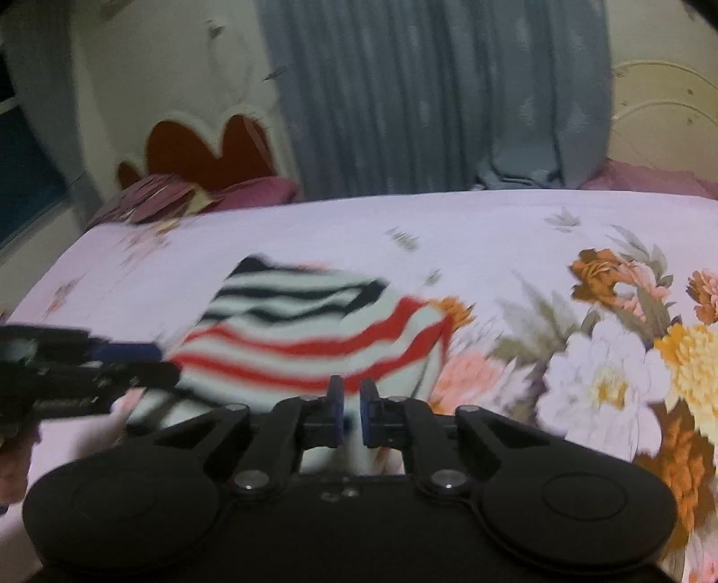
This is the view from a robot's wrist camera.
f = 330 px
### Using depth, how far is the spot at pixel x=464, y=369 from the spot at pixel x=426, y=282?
Roughly 4.5 inches.

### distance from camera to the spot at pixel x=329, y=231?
About 18.1 inches.

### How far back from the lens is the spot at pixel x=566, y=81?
36.9 inches, roughly.

